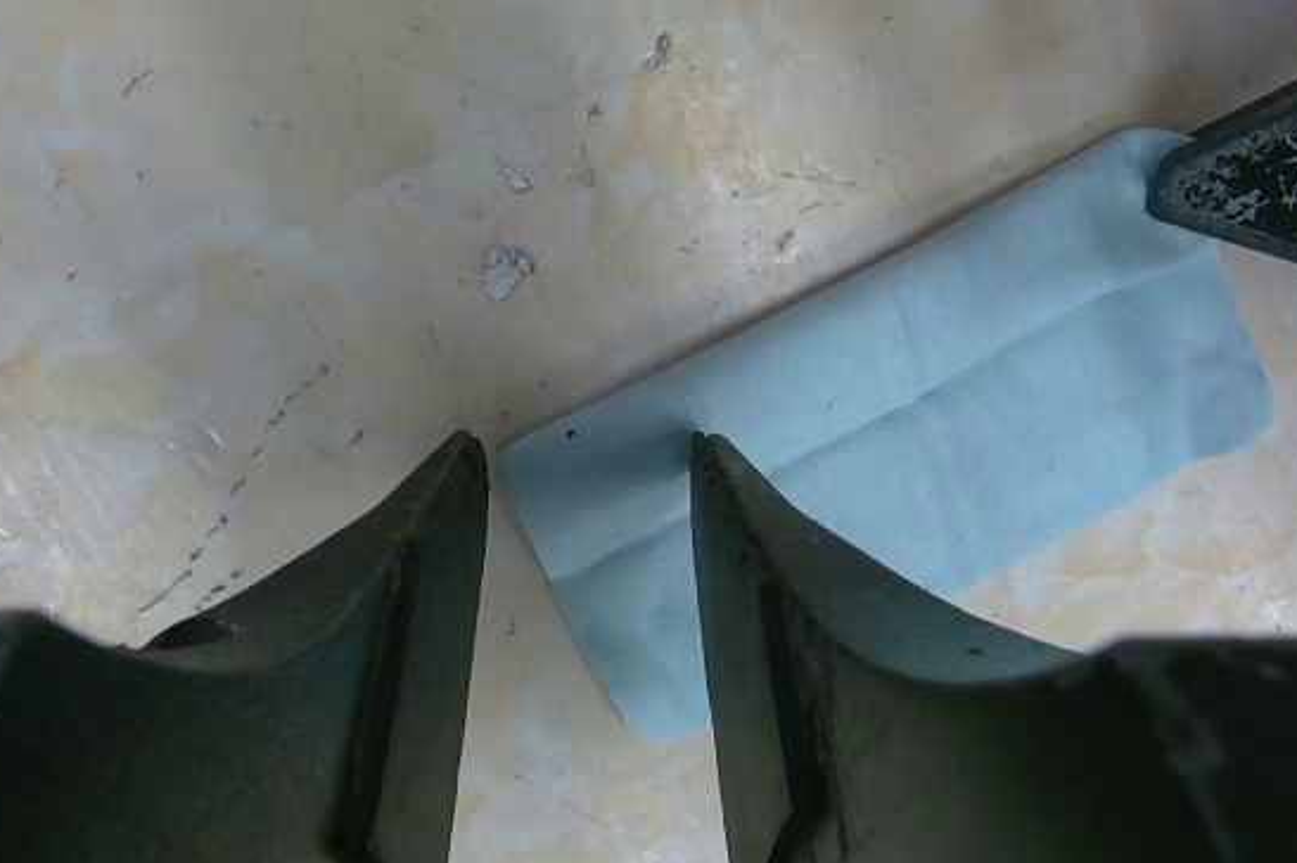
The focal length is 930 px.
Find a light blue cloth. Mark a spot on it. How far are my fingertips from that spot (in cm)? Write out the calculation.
Where the fingertips would meet: at (589, 460), depth ≈ 14.9 cm
Light blue cloth: at (1006, 380), depth ≈ 16.8 cm
Forward = object depth − fingertip depth = 16.8 − 14.9 = 1.9 cm
Right of the fingertips ≈ 7.6 cm
Down from the fingertips ≈ -1.2 cm
Straight-line distance = √(forward² + right² + down²) = √(1.9² + 7.6² + (-1.2)²) = 7.9 cm
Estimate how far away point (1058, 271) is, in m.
0.166
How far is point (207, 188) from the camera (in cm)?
14.0
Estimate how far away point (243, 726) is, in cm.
4.9
